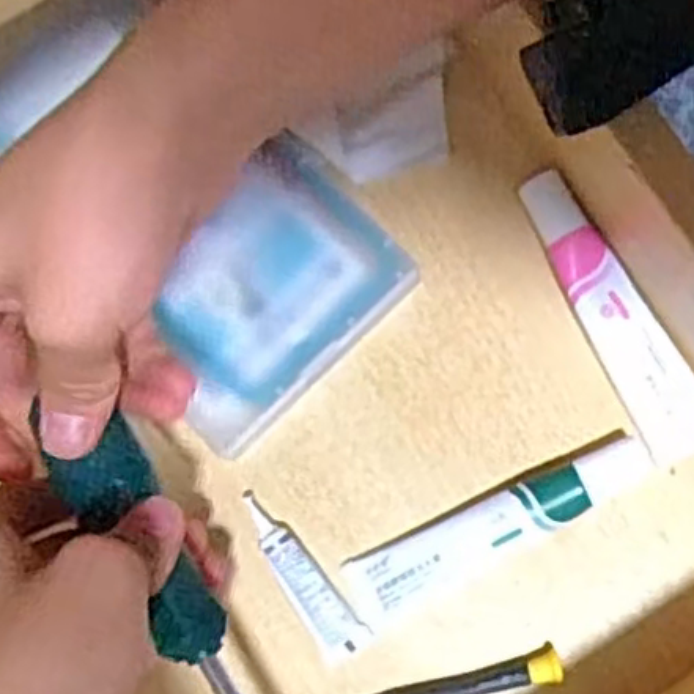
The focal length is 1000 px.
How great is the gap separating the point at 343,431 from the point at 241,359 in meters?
0.048

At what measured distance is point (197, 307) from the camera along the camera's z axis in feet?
1.299

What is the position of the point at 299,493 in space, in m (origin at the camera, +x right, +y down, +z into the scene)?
(-0.018, 0.056, 0.385)

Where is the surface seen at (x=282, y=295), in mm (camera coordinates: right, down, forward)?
(-25, -20, 397)

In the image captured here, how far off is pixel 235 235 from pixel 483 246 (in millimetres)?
97

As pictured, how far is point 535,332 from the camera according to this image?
385mm

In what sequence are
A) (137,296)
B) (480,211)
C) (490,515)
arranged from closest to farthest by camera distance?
(137,296) → (490,515) → (480,211)

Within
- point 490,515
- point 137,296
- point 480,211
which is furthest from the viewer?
point 480,211

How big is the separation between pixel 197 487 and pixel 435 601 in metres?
0.103

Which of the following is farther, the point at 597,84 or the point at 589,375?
the point at 589,375

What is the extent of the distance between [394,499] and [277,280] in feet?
0.317

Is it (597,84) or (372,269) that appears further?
(372,269)

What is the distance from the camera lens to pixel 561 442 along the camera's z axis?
0.375 m

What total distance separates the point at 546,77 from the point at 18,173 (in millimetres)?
153

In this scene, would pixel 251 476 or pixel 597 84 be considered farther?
pixel 251 476

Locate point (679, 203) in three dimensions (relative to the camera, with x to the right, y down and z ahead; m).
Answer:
(0.103, -0.044, 0.305)

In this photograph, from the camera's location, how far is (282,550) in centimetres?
37.1

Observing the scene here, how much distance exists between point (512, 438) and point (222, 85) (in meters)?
0.171

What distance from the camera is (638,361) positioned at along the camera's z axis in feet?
1.213

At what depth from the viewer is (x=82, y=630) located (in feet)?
0.827

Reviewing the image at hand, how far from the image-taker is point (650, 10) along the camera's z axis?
0.283 metres

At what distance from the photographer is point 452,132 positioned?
401 millimetres

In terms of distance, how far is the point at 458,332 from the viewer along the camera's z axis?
1.280ft
